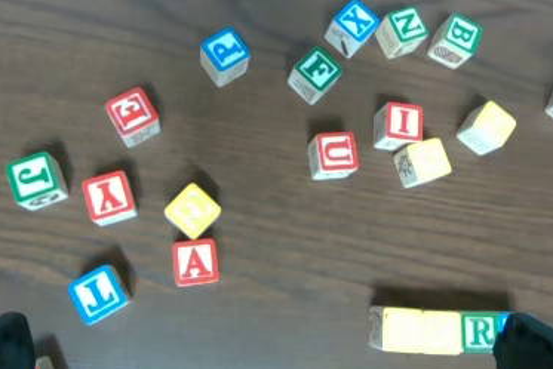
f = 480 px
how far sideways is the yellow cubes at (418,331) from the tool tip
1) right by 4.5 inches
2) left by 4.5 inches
1
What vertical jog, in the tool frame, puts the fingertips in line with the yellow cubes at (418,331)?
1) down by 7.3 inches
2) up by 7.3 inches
1
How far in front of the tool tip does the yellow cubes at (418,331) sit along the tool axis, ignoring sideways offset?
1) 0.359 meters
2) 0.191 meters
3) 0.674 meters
2
